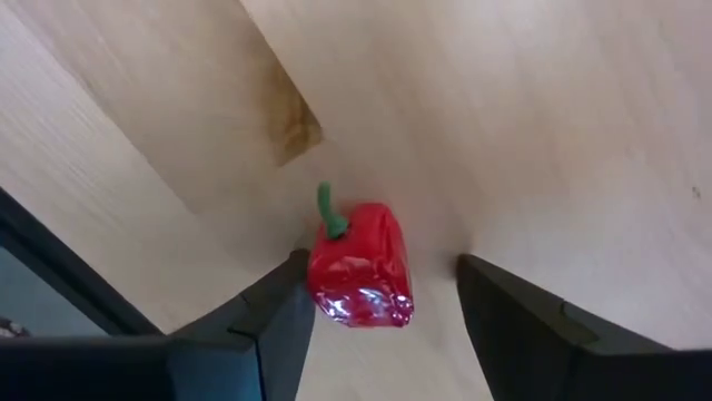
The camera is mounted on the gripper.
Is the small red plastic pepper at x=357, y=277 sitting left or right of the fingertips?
Left.

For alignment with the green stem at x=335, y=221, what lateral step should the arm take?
1.6 centimetres left.

